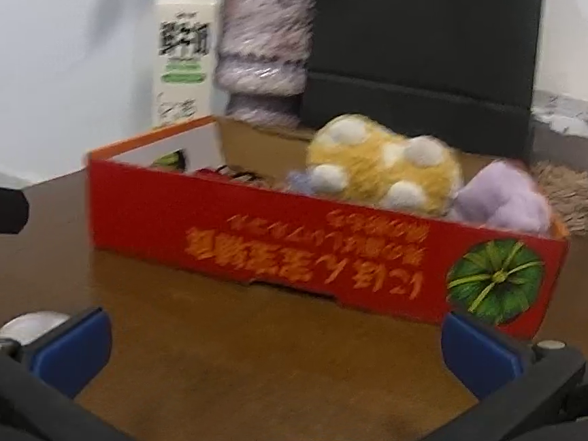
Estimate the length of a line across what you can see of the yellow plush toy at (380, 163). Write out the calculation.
True size: about 10.0 cm
Edges: (307, 149), (462, 180)
Apparent size = sqrt((462 - 307)^2 + (180 - 149)^2) = 158 px
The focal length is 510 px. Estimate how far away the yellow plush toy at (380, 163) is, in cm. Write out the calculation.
Distance from the camera = focal length * true size / apparent size = 510 * 10.0 / 158 = 32.3 cm
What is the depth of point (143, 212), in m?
0.340
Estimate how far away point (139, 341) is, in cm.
26.0
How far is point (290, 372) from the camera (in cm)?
24.8
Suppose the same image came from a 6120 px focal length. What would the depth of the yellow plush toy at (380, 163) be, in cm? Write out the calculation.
Distance from the camera = focal length * true size / apparent size = 6120 * 10.0 / 158 = 387.3 cm
